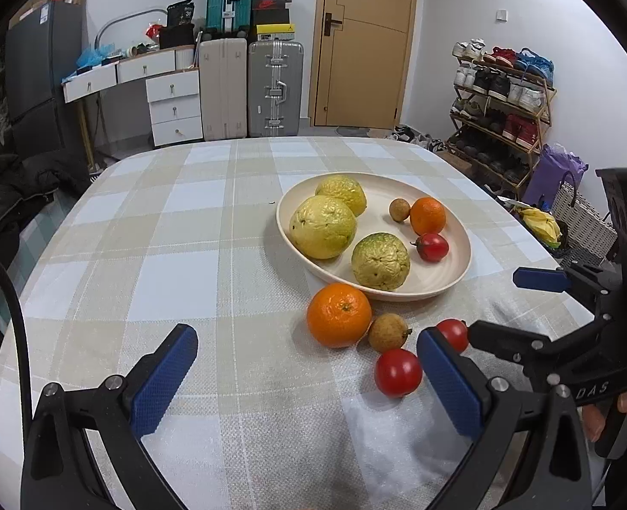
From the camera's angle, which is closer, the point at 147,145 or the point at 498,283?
the point at 498,283

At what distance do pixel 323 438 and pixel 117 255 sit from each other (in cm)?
28.9

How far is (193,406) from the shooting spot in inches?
5.97

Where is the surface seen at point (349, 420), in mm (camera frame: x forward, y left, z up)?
(157, -26, -116)

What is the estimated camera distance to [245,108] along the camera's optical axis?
1701 mm

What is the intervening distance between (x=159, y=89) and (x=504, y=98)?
7.824 ft

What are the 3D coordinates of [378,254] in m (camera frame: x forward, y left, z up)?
(0.216, -0.054, 0.001)

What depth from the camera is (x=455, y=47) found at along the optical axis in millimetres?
1305

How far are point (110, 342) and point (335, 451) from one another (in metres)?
0.204

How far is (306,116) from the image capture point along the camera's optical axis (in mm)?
2376

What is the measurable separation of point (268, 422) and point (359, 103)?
2837mm

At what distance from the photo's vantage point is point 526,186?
1.310 meters

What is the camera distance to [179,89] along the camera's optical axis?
4.712ft

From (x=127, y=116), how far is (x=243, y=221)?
94.57 inches

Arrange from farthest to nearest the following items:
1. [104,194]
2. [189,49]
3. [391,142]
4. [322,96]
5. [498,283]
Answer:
[322,96] → [189,49] → [391,142] → [104,194] → [498,283]

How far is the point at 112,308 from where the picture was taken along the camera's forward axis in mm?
198

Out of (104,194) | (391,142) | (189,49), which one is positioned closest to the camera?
(104,194)

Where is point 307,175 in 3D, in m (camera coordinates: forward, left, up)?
(0.430, 0.010, 0.134)

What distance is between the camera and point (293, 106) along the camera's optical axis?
1.776 m

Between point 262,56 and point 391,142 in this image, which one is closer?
point 391,142

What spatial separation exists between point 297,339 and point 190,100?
6.540ft

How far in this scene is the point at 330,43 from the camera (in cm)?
187.3

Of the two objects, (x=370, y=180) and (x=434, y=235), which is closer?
(x=434, y=235)
